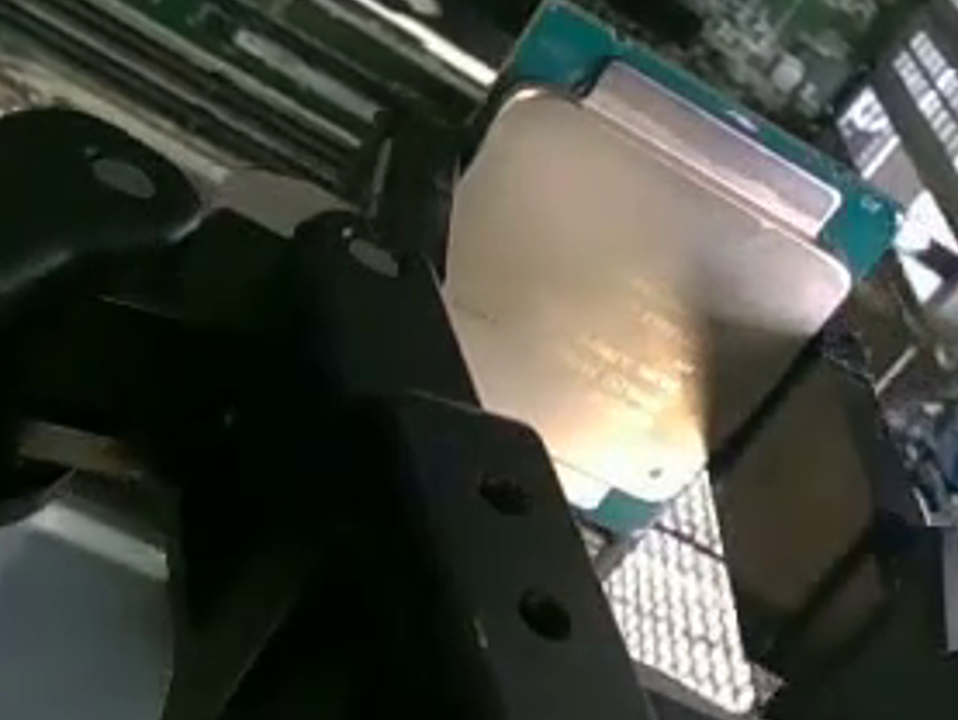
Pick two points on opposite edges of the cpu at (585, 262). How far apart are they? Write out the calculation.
Physical span ≈ 4.2 cm
Edge pixels: (455, 183), (777, 378)
Span in the image = √((777 − 455)² + (378 − 183)²) = 376 px
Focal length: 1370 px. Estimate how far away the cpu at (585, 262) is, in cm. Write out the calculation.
Depth = focal length × physical span / span in the image = 1370 × 4.2 / 376 = 15.3 cm
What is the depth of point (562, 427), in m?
0.154
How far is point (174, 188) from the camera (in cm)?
11.1
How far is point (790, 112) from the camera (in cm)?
35.6
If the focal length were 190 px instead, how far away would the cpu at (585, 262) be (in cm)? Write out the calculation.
Depth = focal length × physical span / span in the image = 190 × 4.2 / 376 = 2.1 cm
